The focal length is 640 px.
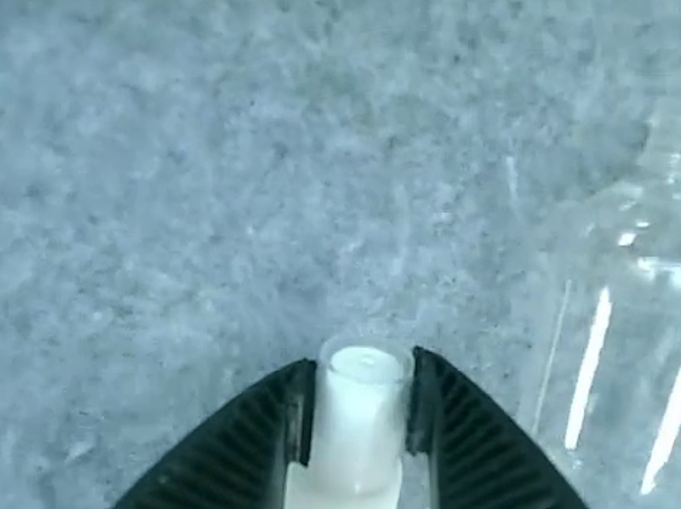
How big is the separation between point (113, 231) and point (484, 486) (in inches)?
3.90

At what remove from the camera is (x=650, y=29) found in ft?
0.40

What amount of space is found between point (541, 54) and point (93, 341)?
4.73 inches

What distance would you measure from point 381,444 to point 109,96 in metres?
0.09

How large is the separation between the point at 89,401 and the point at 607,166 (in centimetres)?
13.4

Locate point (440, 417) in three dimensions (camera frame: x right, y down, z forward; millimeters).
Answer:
(17, 28, 109)

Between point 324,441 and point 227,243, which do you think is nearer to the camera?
point 324,441

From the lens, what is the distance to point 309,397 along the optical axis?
121mm

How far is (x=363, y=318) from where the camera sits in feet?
0.49

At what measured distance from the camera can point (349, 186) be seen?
0.14 meters

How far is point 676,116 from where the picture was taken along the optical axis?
127mm

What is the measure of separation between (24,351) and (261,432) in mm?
85

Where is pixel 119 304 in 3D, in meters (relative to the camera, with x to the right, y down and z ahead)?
(-0.051, 0.012, 0.155)

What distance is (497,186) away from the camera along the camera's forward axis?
136 millimetres

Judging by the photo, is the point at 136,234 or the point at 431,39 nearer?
the point at 431,39

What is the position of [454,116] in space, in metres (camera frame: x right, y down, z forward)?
(0.024, -0.029, 0.131)

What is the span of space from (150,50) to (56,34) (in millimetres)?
19

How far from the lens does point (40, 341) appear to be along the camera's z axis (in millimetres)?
160

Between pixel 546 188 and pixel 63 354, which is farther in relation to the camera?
pixel 63 354

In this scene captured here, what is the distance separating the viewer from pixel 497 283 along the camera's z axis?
14.4cm

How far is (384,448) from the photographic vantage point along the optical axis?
0.12m
